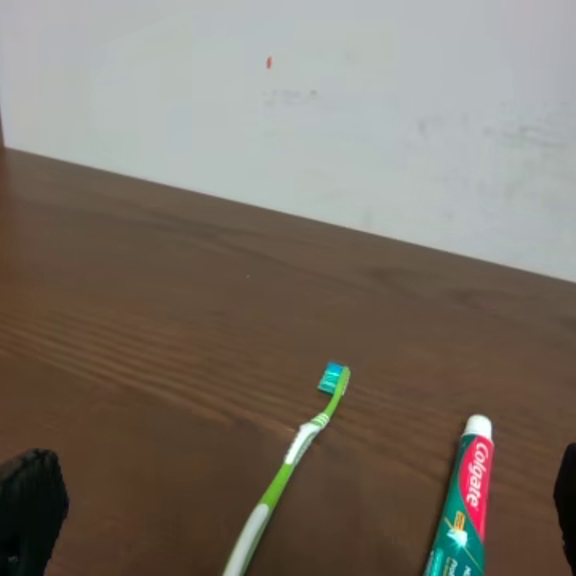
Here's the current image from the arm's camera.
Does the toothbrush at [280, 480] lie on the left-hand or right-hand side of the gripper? left
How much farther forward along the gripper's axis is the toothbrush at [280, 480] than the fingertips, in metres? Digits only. 0.146
